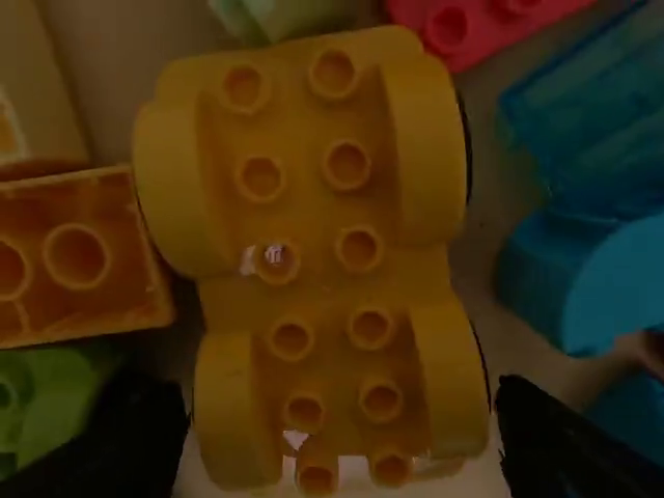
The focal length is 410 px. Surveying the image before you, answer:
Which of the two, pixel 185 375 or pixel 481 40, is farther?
pixel 185 375

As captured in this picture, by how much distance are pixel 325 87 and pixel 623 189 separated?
0.064 m

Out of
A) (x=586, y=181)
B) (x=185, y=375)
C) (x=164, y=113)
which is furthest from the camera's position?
(x=185, y=375)

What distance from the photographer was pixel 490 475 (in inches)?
4.49

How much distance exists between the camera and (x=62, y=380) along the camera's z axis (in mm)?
84

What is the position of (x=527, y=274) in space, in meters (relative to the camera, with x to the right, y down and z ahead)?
(0.041, 0.005, 0.088)

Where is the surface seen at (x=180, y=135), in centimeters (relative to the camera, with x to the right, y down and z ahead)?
(-2.5, -1.8, 6.3)

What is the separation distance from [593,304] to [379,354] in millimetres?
41

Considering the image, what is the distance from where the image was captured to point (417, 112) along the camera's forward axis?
6.3cm

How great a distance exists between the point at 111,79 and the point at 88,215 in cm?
3.7

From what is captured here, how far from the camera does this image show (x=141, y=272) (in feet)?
0.268

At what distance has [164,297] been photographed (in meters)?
0.081

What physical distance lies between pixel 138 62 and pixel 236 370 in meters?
0.075

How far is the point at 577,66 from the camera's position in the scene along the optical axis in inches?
3.29

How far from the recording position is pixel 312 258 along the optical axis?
73mm

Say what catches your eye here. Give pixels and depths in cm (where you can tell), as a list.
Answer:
- orange block (78, 257): 8.1 cm
- clear blue block (597, 104)
- pink-red block (488, 23): 8.2 cm

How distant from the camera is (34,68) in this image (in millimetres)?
82

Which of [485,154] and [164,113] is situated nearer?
[164,113]
